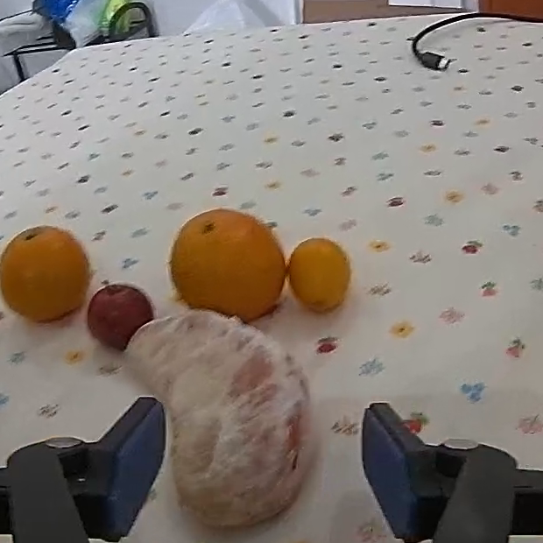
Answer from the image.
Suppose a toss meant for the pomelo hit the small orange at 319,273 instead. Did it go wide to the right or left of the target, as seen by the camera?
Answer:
right
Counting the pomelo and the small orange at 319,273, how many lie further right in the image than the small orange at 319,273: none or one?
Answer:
none
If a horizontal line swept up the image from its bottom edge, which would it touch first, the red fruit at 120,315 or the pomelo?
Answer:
the pomelo
